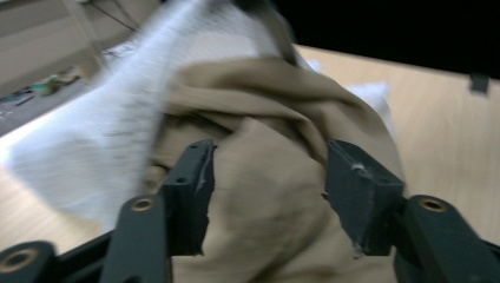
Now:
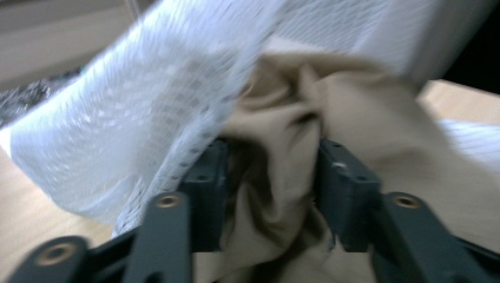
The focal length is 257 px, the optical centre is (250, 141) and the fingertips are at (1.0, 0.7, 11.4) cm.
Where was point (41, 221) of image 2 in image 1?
[30, 218]
